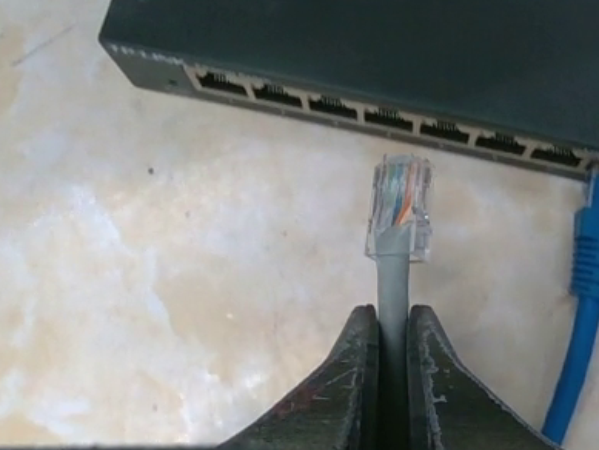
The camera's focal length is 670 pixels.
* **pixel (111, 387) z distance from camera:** 17 centimeters
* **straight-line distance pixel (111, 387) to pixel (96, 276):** 3 centimeters
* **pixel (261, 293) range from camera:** 18 centimeters
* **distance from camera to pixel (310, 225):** 18 centimeters
